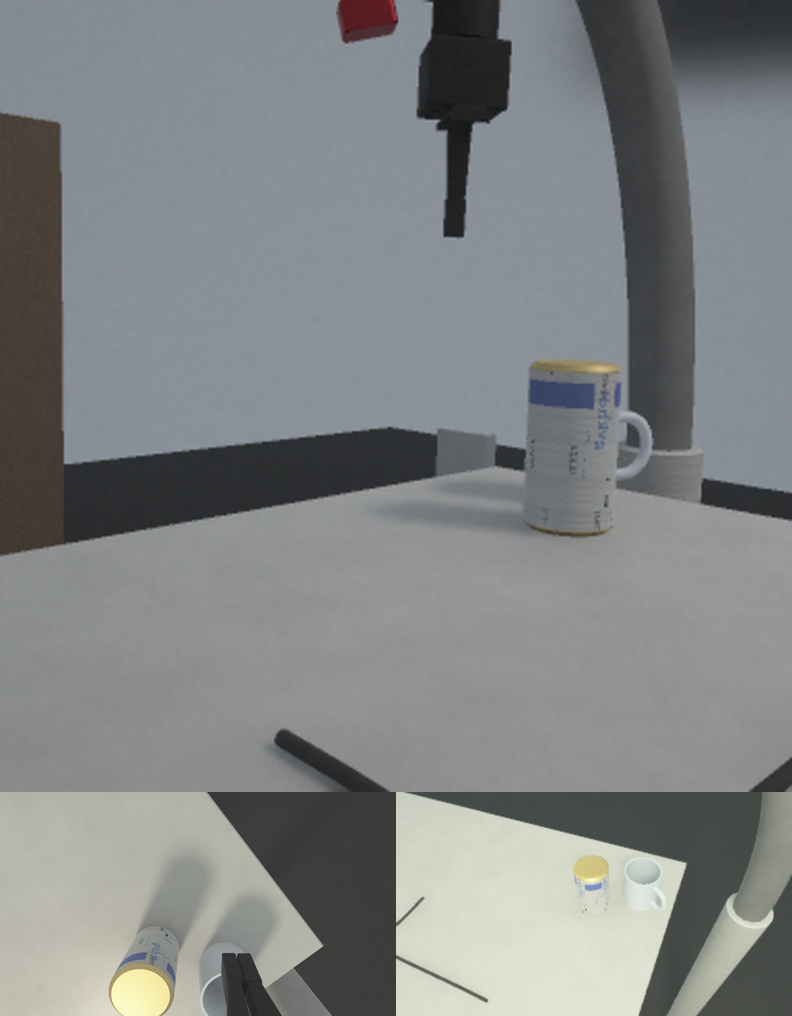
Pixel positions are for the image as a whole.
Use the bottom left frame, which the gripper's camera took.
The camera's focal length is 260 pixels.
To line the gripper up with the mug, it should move 9 millimetres to the left and 86 millimetres down.
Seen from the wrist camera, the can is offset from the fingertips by 73 millimetres to the left.
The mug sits 312 millimetres from the camera.
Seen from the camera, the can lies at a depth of 255 millimetres.
